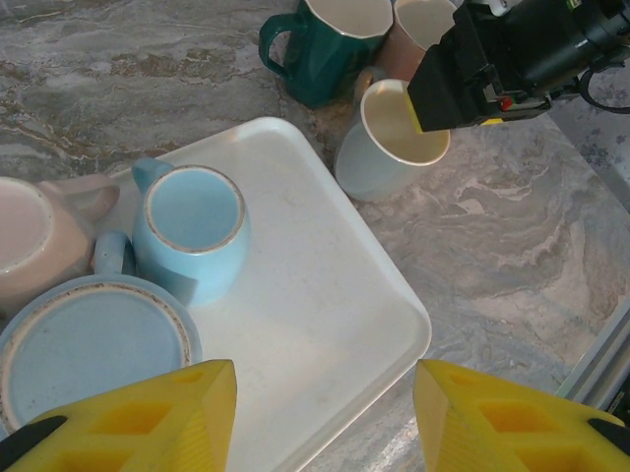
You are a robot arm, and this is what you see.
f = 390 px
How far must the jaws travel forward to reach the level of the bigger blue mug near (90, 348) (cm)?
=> Roughly 9 cm.
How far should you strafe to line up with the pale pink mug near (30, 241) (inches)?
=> 6 in to the left.
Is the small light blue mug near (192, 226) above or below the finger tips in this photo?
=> Above.
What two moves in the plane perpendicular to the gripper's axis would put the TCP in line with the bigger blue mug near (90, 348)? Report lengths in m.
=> 0.12 m to the left and 0.07 m down.
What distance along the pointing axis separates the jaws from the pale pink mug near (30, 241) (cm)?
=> Roughly 10 cm.
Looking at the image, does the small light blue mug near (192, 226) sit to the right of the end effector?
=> No.
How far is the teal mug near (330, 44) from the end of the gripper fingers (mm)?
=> Roughly 300 mm.
